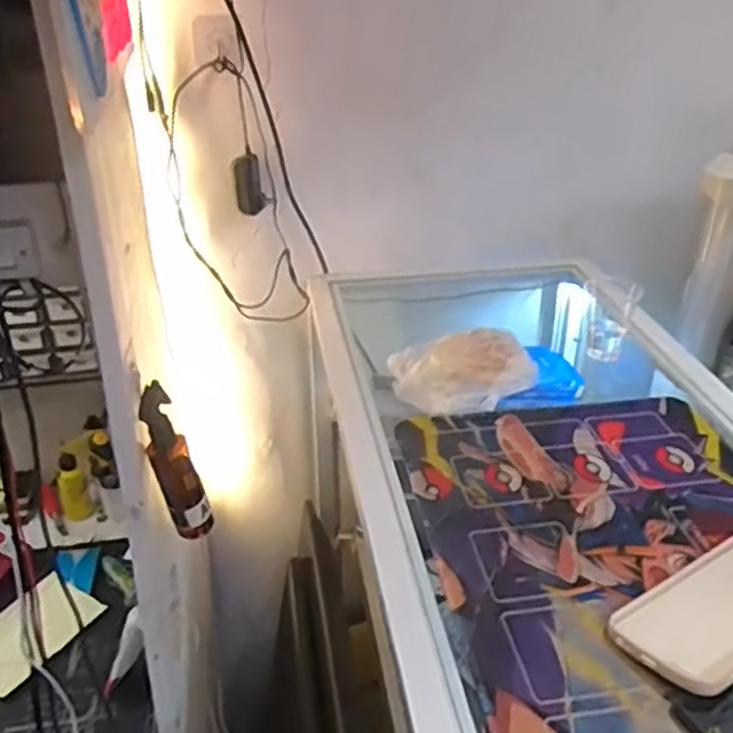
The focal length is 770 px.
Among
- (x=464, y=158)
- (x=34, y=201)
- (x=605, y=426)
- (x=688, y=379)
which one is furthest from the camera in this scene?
(x=464, y=158)

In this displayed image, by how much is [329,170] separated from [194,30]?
0.765 ft

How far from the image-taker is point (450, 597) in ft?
1.80

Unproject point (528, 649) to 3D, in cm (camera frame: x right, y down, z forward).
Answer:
(10.8, 18.9, 51.5)

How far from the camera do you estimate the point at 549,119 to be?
44.05 inches

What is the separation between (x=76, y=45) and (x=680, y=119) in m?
0.94

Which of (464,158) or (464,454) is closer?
(464,454)

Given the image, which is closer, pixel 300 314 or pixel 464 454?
pixel 464 454

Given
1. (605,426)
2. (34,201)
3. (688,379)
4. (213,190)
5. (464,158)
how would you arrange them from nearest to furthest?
(34,201)
(605,426)
(688,379)
(213,190)
(464,158)

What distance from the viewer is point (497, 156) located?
1118 millimetres

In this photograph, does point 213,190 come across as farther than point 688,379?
Yes

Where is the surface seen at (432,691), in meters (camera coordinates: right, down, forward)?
(0.041, 0.204, 0.485)

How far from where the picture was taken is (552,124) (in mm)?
1123

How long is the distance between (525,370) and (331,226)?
0.38m

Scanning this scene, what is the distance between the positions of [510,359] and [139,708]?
0.52 meters

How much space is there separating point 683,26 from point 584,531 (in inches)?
32.92

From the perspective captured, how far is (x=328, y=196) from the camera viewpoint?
102.8 centimetres

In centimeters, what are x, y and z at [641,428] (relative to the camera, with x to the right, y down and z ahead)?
(26.0, 5.9, 72.9)

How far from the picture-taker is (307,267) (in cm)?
104.1

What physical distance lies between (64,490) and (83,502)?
3.0 cm

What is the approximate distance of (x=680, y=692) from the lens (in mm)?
476

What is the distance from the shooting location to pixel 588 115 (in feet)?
3.71

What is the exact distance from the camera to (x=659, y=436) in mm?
719
